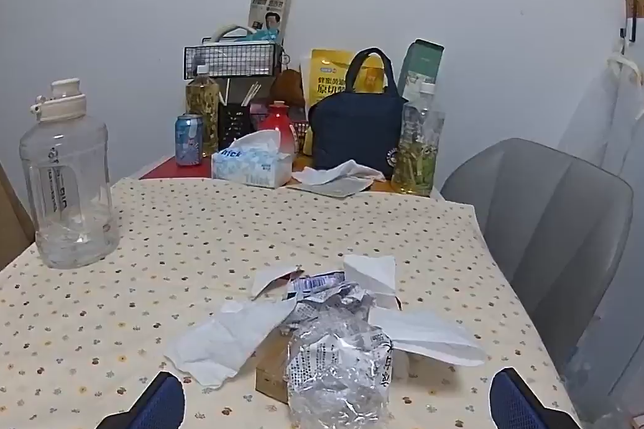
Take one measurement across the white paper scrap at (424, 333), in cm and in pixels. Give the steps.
Physical size ~ 8.6 cm
Edge pixels: (369, 319), (481, 348)
Size in pixels = sqrt((481 - 369)**2 + (348 - 319)**2) = 116 px
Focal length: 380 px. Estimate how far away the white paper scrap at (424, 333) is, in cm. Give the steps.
Depth = focal length * physical size / size in pixels = 380 * 8.6 / 116 = 28.2 cm
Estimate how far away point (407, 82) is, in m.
0.969
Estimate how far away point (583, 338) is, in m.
1.160
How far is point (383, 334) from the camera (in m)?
0.257
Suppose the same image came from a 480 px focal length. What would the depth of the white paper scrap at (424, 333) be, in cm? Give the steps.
Depth = focal length * physical size / size in pixels = 480 * 8.6 / 116 = 35.6 cm
